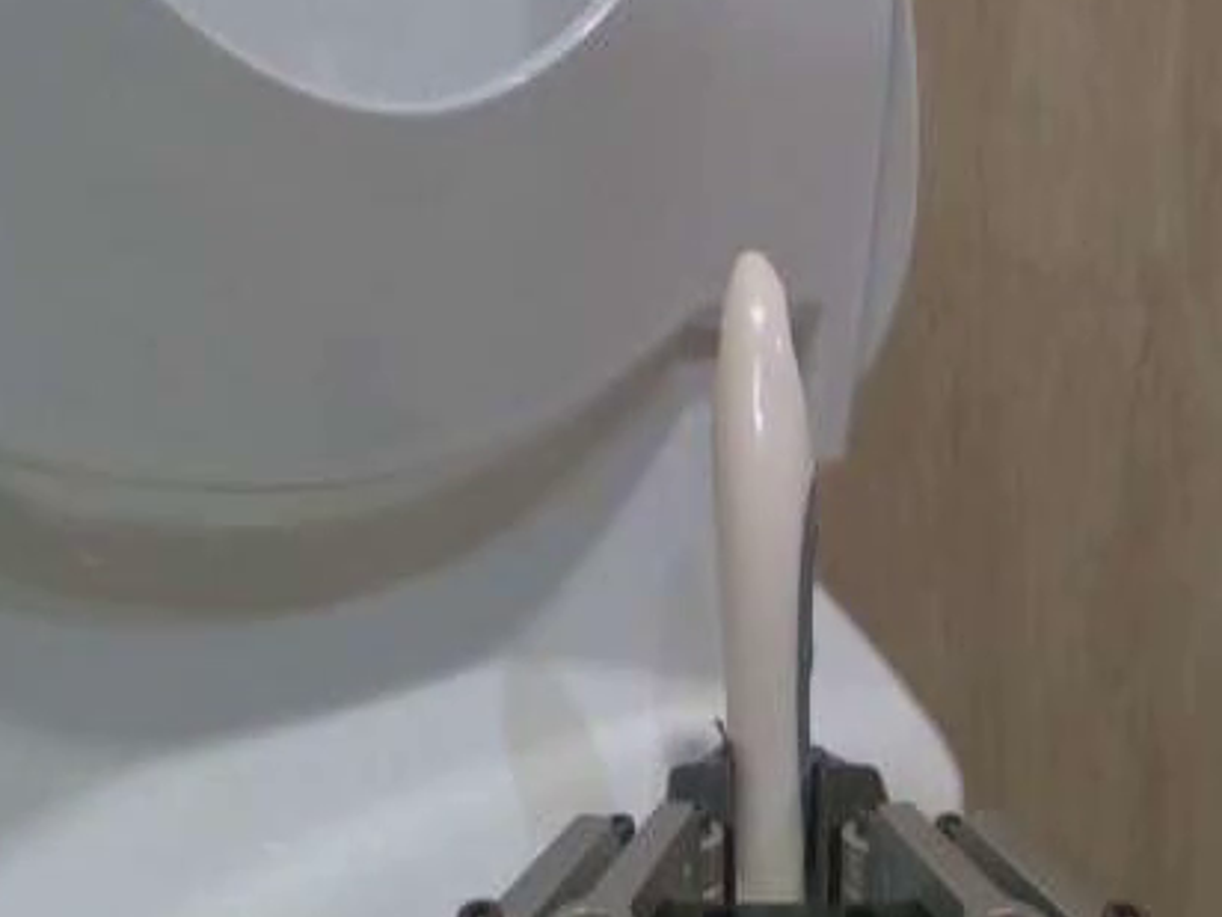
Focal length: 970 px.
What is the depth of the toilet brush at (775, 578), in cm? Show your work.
Physical size: about 1.9 cm
Opposite edges: (718, 580), (809, 577)
Size in the image = sqrt((809 - 718)^2 + (580 - 577)^2) = 91 px
Depth = focal length * physical size / size in the image = 970 * 1.9 / 91 = 20.3 cm
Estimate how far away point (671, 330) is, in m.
0.300
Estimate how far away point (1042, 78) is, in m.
0.578
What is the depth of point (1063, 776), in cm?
60.4
